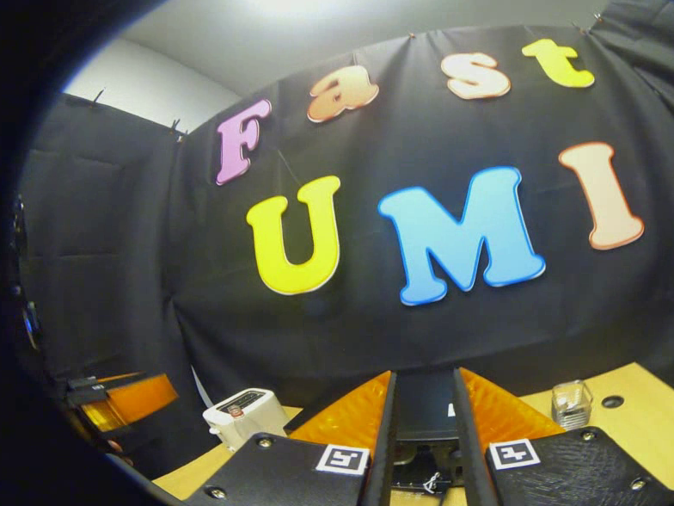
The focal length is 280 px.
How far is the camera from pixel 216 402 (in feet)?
2.399

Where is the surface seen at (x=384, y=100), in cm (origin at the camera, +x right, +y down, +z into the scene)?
(9.7, -46.8, 63.1)

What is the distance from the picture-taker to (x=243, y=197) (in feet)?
2.673

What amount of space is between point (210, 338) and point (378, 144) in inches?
32.95

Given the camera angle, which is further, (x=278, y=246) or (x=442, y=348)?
(x=278, y=246)

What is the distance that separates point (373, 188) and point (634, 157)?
68.7cm

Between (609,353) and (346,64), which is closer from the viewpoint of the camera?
(609,353)

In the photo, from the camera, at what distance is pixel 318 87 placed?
2.414 ft

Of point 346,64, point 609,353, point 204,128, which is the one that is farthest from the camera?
point 204,128

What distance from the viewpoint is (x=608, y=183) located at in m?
0.371

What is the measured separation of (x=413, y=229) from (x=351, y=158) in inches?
10.40

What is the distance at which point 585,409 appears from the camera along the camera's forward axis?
0.273 metres

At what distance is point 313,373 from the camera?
693 millimetres

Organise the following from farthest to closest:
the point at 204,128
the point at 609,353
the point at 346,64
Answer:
the point at 204,128 → the point at 346,64 → the point at 609,353

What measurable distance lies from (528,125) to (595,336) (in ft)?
1.976

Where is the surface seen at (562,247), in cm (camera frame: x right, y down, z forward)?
(46.7, -1.7, 43.3)

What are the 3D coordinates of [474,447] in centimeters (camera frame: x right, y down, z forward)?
(3.8, 7.3, 5.9)

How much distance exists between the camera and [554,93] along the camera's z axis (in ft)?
1.383

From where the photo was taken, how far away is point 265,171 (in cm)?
78.4

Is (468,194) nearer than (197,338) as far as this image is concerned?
Yes

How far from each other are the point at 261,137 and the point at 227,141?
0.616ft

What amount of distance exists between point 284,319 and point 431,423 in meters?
0.506

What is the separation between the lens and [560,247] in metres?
0.436
